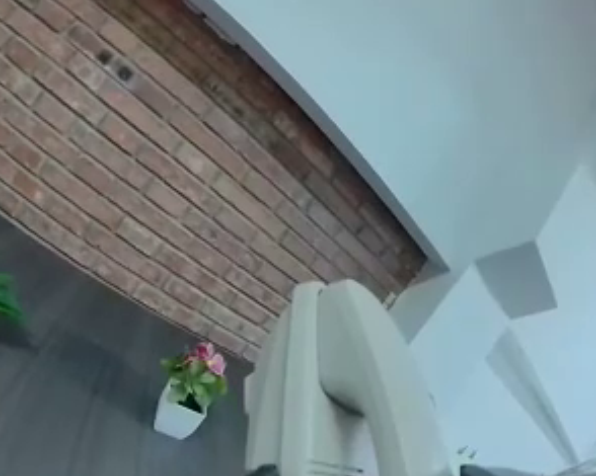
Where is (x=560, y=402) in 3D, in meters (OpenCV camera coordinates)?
(1.908, 1.122, 1.490)

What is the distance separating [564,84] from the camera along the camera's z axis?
1.006m

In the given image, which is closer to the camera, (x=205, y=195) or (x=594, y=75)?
(x=205, y=195)

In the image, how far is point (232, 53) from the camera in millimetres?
804

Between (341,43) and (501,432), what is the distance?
7.887 ft

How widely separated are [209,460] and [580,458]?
4.866 metres

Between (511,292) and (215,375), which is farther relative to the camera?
(511,292)

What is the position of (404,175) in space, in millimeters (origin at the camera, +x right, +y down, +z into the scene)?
(295, -189, 855)

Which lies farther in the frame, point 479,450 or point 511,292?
point 479,450

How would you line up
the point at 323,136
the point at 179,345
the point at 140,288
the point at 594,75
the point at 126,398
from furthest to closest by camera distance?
1. the point at 594,75
2. the point at 323,136
3. the point at 140,288
4. the point at 179,345
5. the point at 126,398

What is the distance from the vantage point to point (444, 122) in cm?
86.7

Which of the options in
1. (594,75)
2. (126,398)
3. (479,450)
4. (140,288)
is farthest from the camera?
(479,450)

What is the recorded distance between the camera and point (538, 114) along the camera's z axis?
98.1 centimetres

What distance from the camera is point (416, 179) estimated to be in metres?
0.868

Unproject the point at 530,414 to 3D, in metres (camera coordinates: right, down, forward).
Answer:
(1.785, 1.306, 1.658)

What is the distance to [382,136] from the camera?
819mm

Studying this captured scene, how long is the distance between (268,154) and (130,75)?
40.8 centimetres

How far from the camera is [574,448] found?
6.469 ft

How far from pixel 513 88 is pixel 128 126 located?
120.1 cm

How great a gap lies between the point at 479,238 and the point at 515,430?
1.904 meters

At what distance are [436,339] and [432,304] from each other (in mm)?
127

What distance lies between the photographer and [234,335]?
0.914 m

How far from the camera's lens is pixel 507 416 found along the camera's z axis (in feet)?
5.036
